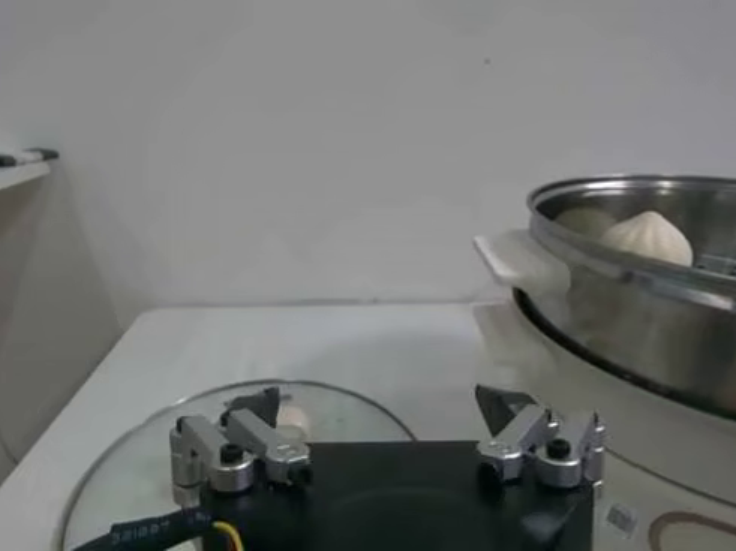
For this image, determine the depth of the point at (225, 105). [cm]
Approx. 60.5 cm
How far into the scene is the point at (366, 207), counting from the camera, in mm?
Approx. 668 mm
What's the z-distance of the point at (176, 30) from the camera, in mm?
Approx. 569 mm
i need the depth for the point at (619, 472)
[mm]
Approx. 304 mm
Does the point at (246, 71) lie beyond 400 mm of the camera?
Yes
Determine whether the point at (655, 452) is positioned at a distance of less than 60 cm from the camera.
Yes
